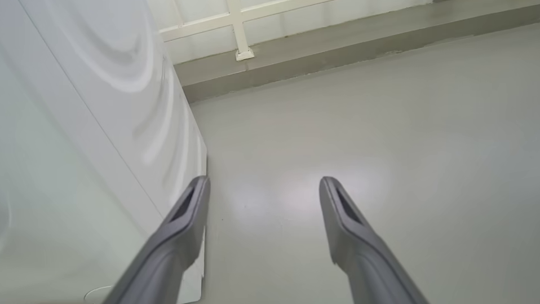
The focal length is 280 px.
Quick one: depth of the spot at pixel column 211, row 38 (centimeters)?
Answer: 103.5 cm.
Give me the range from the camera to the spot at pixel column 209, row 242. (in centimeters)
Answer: 56.3 cm.
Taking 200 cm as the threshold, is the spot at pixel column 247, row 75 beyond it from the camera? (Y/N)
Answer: N.
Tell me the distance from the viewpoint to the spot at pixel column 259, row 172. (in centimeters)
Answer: 68.1 cm.
